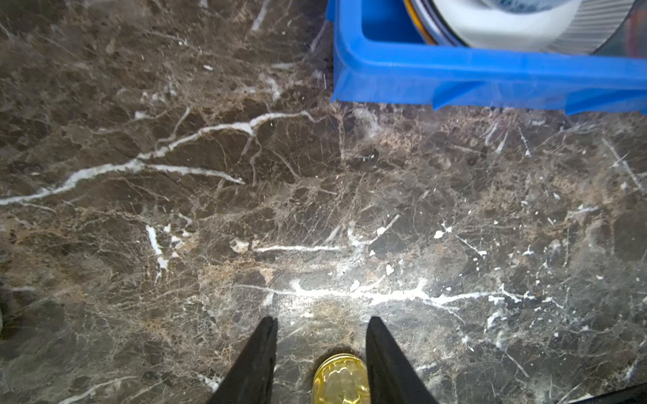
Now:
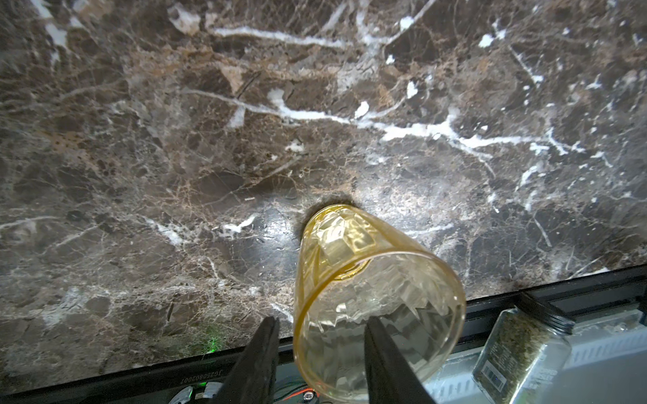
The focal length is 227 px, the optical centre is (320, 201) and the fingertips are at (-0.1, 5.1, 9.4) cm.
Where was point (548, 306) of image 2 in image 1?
out of view
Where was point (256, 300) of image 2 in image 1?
out of view
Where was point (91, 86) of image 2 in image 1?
[177, 289]
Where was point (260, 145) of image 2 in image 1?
[283, 315]
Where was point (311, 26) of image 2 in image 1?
[318, 239]
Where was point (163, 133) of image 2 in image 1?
[217, 313]
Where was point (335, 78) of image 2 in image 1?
[335, 268]
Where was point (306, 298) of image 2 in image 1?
out of view
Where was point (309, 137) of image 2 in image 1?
[317, 307]
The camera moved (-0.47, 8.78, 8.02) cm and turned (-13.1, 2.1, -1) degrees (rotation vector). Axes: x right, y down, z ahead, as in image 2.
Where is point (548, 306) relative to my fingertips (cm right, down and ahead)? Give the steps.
In image 1: out of view, so can't triangulate
Estimated depth ≈ 21.8 cm
Right of the camera ≈ 22.0 cm
Down from the camera ≈ 9.5 cm
Offset = (right, down, depth) - fingertips = (22.0, 9.5, 21.8) - (-0.1, 5.1, 9.4) = (22.1, 4.4, 12.4) cm
Between the fingers? no
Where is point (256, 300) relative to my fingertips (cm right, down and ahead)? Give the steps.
In image 1: out of view, so can't triangulate
Estimated depth ≈ 19.4 cm
Right of the camera ≈ -5.5 cm
Down from the camera ≈ 7.9 cm
Offset = (right, down, depth) - fingertips = (-5.5, 7.9, 19.4) - (-0.1, 5.1, 9.4) = (-5.4, 2.8, 10.0) cm
Between the fingers? no
